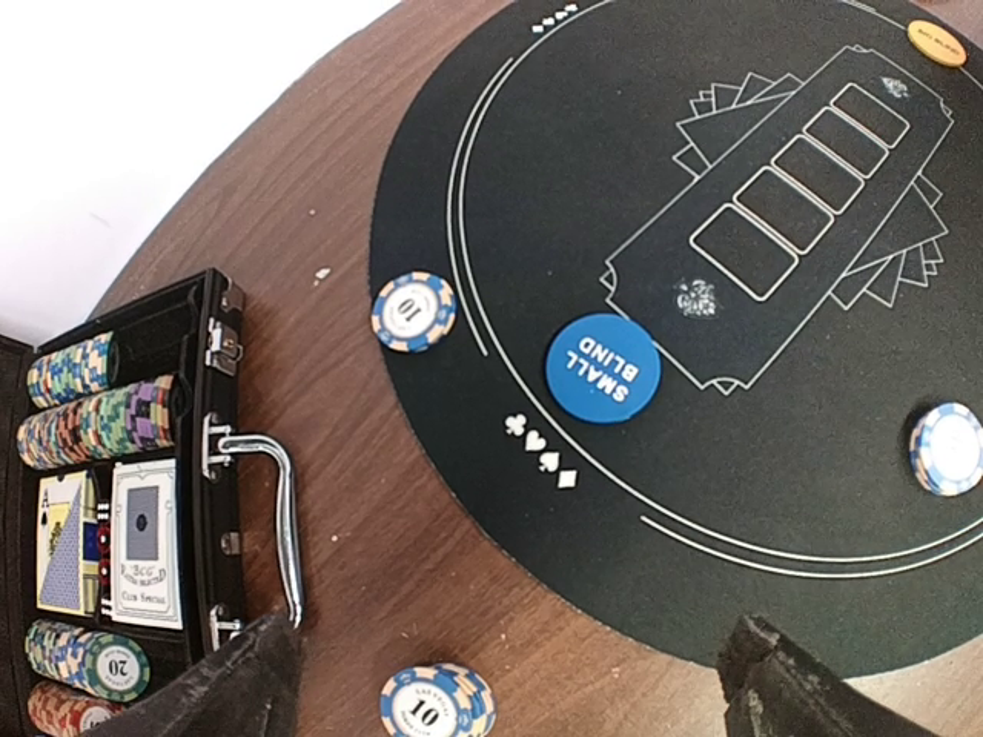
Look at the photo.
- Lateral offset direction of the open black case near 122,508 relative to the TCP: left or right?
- Looks like left.
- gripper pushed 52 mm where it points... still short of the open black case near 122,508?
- yes
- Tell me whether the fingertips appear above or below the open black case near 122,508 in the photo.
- The fingertips appear below the open black case near 122,508 in the photo.
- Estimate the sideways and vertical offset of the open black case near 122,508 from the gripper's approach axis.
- You'd move 217 mm left and 72 mm down.
